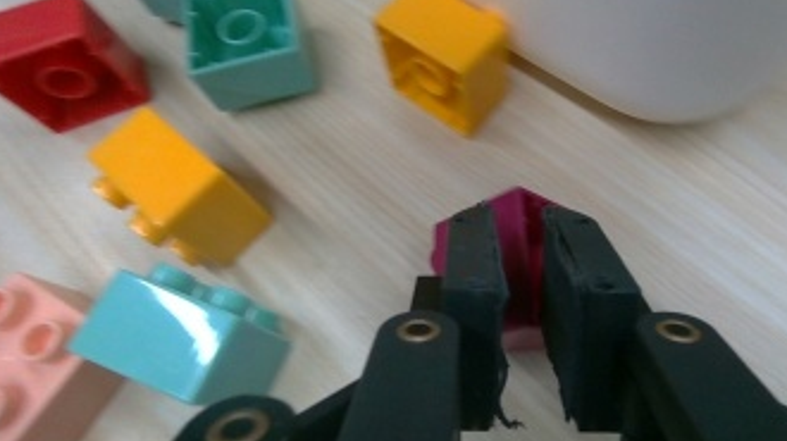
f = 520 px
1. How long is the teal brick located at (177, 332) in reality? I need it in mm.
around 42mm
2. What depth does the camera see the teal brick located at (177, 332) at? I need it in mm.
around 106mm
3. Please work out how wide the teal brick located at (177, 332) is. I need it in mm.
around 25mm
